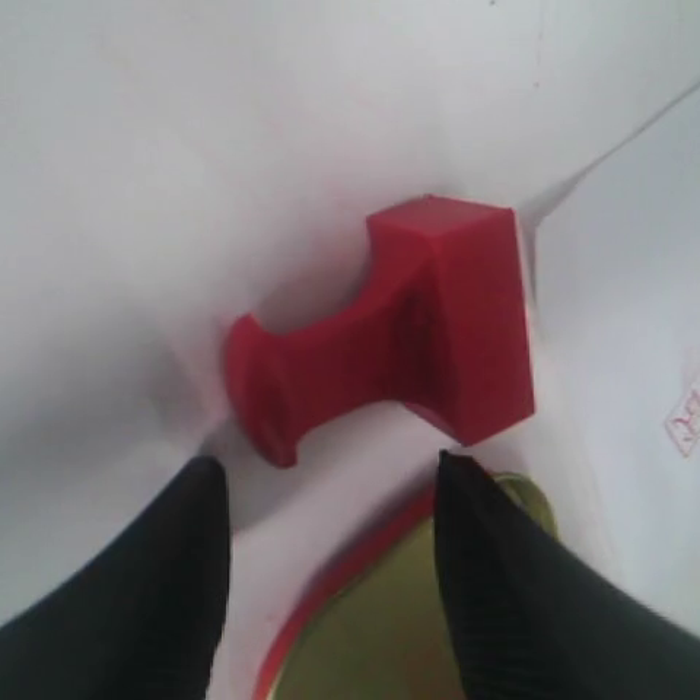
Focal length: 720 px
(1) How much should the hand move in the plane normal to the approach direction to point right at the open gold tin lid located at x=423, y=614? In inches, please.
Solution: right by 0.9 inches, down by 1.9 inches
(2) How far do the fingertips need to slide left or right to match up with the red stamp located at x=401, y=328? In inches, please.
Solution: right by 0.5 inches
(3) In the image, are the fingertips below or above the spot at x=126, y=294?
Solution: below
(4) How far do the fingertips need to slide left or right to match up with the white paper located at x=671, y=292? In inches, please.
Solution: right by 3.7 inches
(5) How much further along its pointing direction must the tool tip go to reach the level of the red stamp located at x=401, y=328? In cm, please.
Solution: 1.6 centimetres
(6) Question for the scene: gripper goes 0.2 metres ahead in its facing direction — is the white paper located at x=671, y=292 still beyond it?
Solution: no
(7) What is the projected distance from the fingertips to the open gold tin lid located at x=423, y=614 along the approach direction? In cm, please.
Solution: 2.8 centimetres
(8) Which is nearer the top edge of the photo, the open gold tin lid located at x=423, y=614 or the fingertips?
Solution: the fingertips
